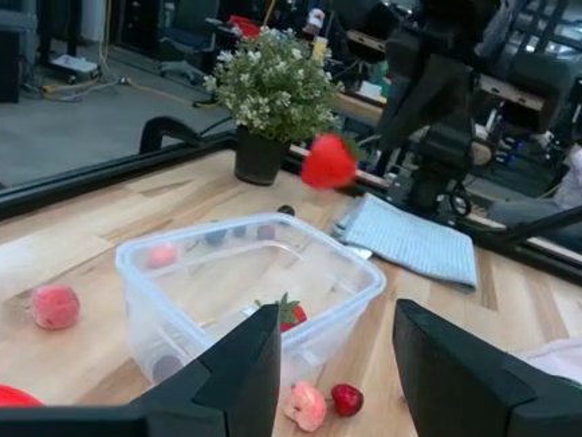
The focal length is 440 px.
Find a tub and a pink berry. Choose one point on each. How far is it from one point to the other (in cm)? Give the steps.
Tub: pixel (251, 290), depth ~ 39.9 cm
Pink berry: pixel (54, 307), depth ~ 29.6 cm
Difference across the image ~ 12.5 cm
Depth difference = 39.9 - 29.6 = 10.3 cm
Distance = sqrt(difference across the image**2 + depth difference**2) = sqrt(12.5**2 + 10.3**2) = 16.2 cm
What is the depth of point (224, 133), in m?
0.767
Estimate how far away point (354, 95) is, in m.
2.105
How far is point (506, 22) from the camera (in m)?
0.302
